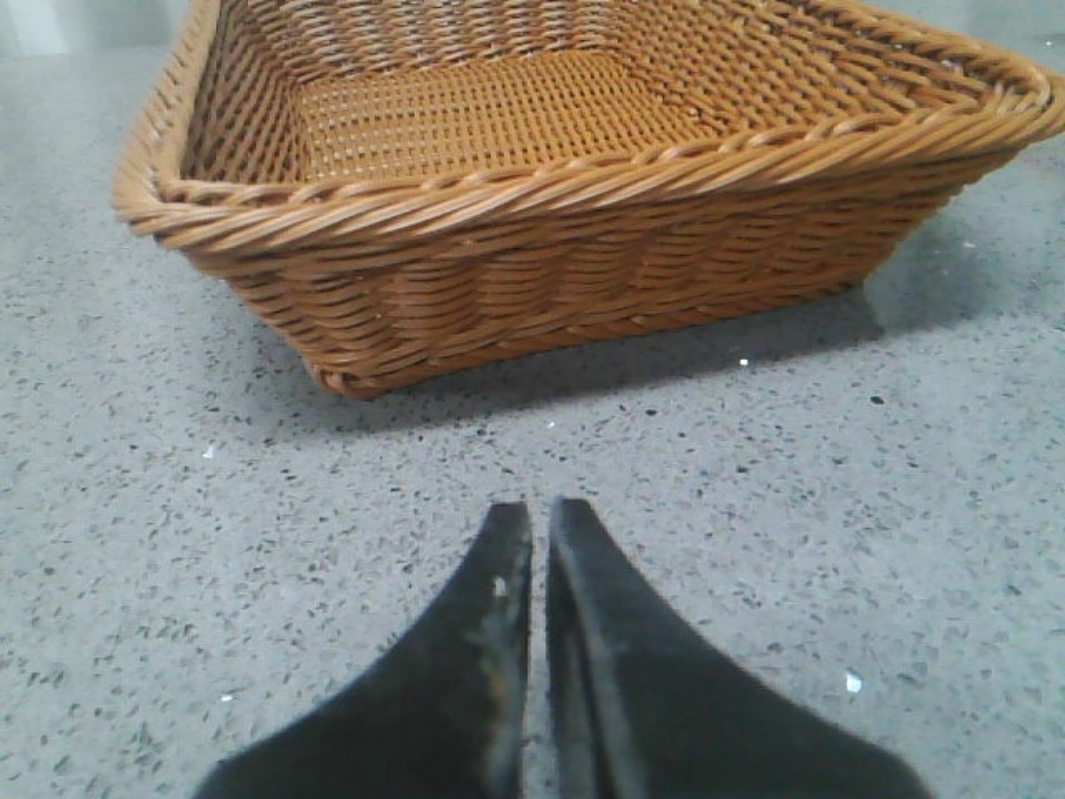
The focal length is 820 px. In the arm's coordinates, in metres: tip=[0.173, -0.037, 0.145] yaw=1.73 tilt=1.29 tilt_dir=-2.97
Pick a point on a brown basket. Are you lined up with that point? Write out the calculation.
Brown basket: pixel (438, 187)
Going straight down, the gripper lands at: (529, 747)
Gap right in the picture ~ -0.019 m
Gap up in the picture ~ 0.088 m
Picture right, in the arm's axes = (cos(yaw), sin(yaw)) = (cos(1.73), sin(1.73)) = (-0.159, 0.987)
Picture up, in the arm's axes = (-sin(yaw), cos(yaw)) = (-0.987, -0.159)
Move = gap right * picture right + gap up * picture up = -0.019 * (-0.159, 0.987) + 0.088 * (-0.987, -0.159) = (-0.084, -0.033) m
Goal = tip + move = (0.173, -0.037) + (-0.084, -0.033) = (0.089, -0.070) m
Distance to move = sqrt((-0.084)**2 + (-0.033)**2) = 0.090 m
Lined up (within 0.02 m)? 0.090 >= 0.02, so no
